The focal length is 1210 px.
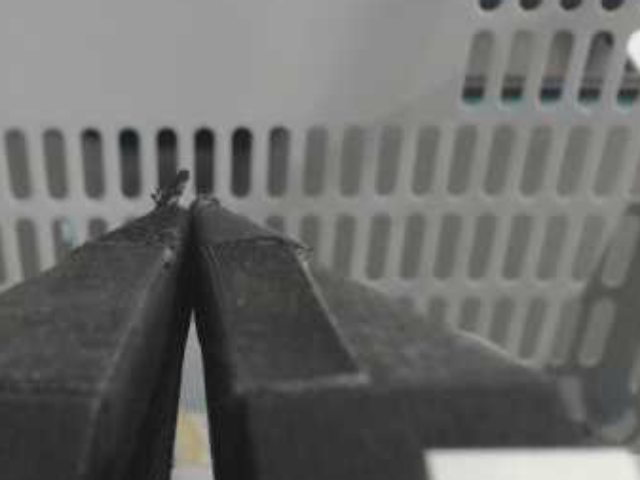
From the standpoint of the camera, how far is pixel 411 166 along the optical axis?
0.531 meters

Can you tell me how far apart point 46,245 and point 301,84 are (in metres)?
0.135

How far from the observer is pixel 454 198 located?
0.542m

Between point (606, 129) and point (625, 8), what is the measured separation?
0.180ft

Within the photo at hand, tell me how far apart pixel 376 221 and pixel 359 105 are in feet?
0.236

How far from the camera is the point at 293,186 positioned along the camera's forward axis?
53.3 centimetres

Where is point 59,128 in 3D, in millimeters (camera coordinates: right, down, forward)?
(-109, -47, 498)

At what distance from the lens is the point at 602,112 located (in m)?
0.522

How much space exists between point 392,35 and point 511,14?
4.9cm

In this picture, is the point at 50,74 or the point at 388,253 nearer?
the point at 50,74

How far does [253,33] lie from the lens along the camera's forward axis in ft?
1.590

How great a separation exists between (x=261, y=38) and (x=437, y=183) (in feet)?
0.350

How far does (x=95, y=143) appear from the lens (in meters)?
0.522

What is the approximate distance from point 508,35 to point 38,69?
0.193m

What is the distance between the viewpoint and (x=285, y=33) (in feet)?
1.596

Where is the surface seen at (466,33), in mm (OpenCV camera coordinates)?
(59, -84, 495)

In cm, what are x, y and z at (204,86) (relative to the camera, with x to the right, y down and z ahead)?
(-4.8, -6.4, 49.6)

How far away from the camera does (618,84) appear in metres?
0.524

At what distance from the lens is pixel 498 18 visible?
1.626ft
